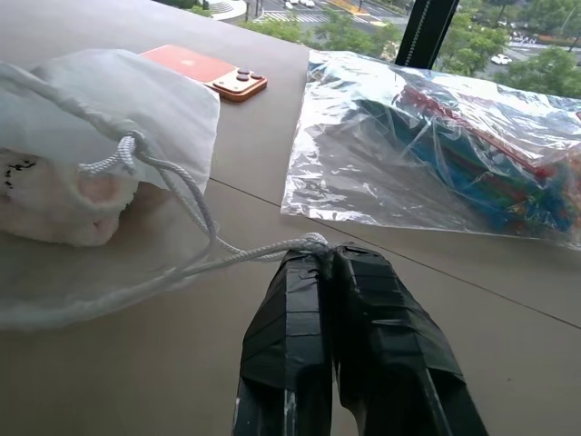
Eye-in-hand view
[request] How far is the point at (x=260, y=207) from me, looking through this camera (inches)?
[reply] 9.5 in
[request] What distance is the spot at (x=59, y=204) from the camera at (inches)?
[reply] 7.0 in
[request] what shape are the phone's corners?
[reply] rounded
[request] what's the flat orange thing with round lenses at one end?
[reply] a smartphone
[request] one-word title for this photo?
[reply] Tabletop
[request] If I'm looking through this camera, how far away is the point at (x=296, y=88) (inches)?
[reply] 16.1 in
